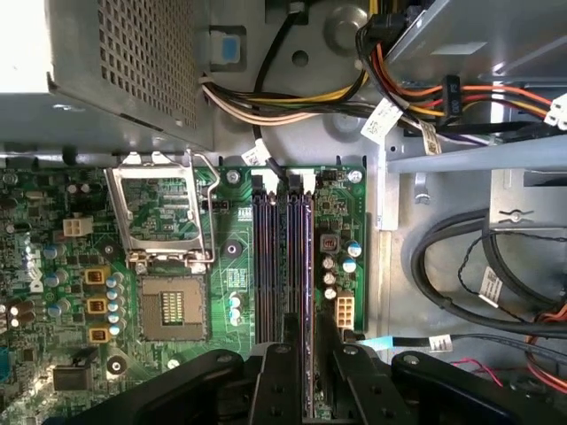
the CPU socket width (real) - 4 centimeters
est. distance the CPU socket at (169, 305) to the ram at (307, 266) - 9 centimeters
